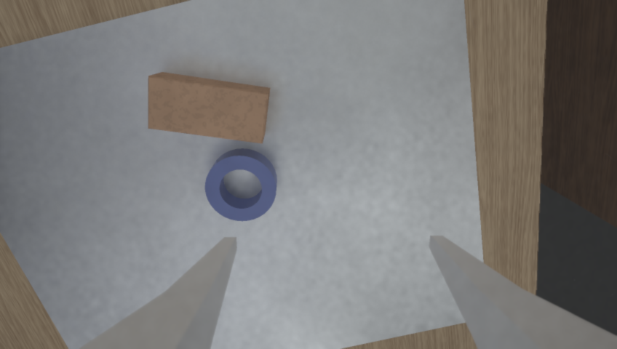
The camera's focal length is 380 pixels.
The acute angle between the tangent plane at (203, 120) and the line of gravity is 90°.
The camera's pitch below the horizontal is 70°.
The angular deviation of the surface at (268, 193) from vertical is 90°.
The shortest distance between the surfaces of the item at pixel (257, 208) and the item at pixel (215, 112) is 0.014 metres.
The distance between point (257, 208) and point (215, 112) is 0.081 metres.
